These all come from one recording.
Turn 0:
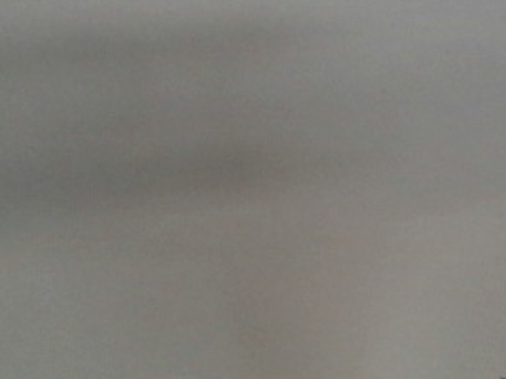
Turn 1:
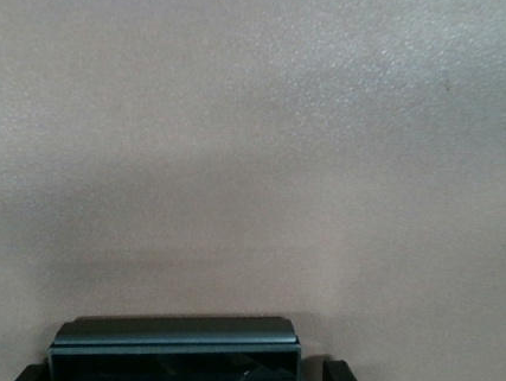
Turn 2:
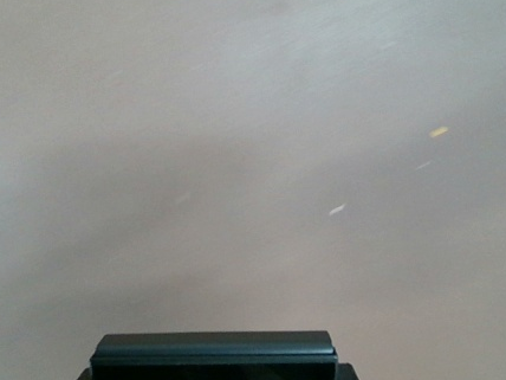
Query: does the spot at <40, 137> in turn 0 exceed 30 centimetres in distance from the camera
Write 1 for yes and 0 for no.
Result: 1
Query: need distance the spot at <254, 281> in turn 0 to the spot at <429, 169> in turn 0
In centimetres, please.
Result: 18.3 centimetres.
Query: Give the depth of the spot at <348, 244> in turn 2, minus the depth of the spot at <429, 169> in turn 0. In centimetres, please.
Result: -30.3 centimetres.
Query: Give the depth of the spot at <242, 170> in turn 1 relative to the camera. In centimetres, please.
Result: 13.7 centimetres.
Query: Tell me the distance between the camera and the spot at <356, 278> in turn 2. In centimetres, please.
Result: 30.6 centimetres.
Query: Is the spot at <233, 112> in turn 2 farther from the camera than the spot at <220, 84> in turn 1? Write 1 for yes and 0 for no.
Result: 1
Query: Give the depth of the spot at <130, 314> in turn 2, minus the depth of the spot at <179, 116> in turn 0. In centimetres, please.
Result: -31.5 centimetres.
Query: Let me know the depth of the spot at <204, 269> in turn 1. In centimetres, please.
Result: 13.9 centimetres.
